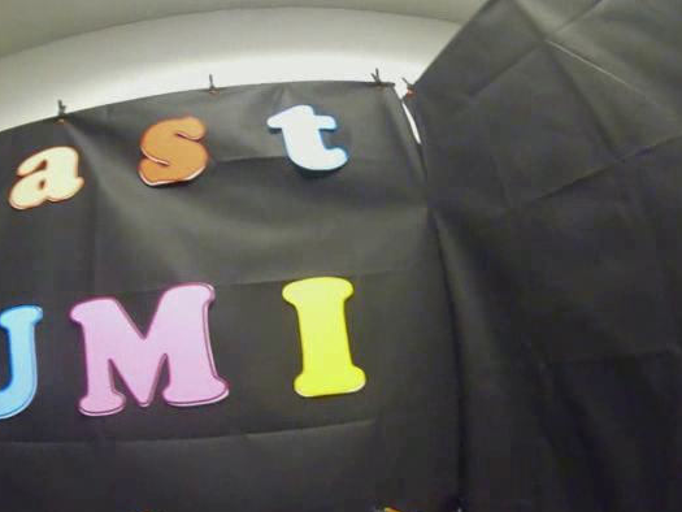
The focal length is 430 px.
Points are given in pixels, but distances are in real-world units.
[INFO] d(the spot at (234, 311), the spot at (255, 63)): 155.8 centimeters
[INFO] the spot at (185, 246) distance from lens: 100.7 centimeters
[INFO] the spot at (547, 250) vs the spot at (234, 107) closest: the spot at (547, 250)
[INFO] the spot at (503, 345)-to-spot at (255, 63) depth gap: 91.8 centimeters
